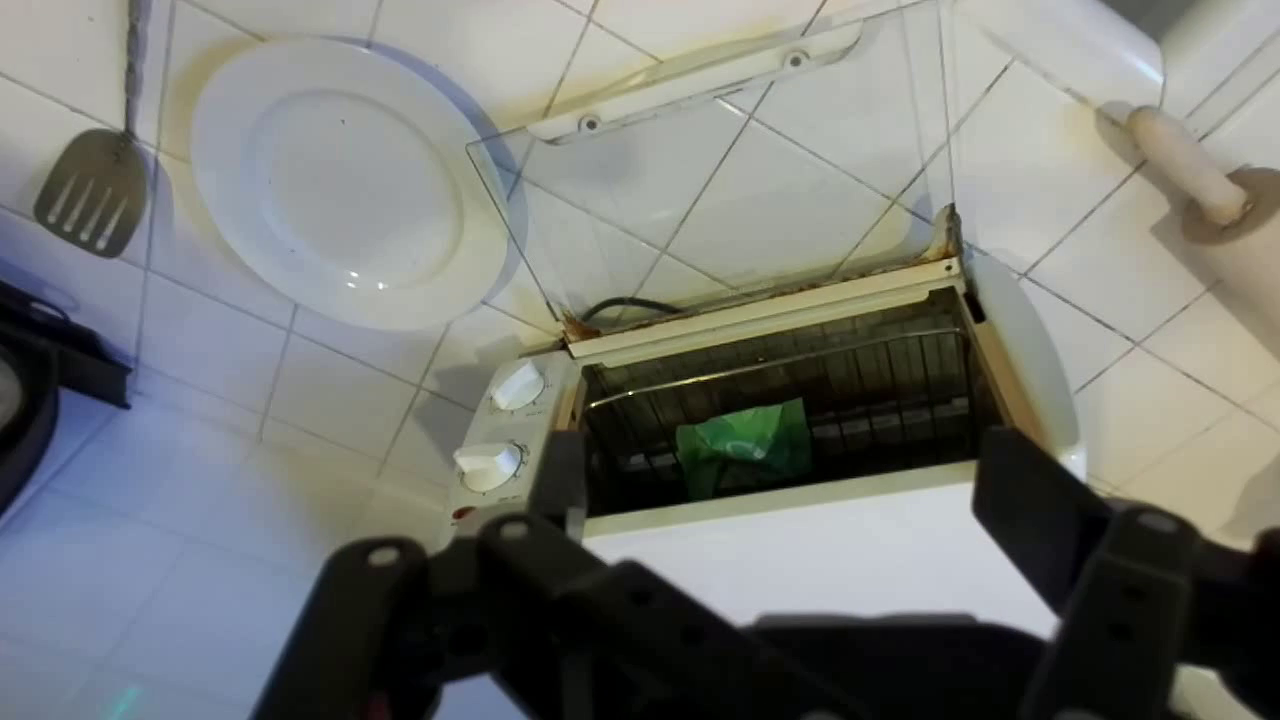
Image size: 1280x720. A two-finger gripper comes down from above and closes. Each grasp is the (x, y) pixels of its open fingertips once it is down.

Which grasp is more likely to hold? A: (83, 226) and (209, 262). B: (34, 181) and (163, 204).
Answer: B

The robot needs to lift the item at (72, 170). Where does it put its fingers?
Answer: [[32, 189], [163, 228]]

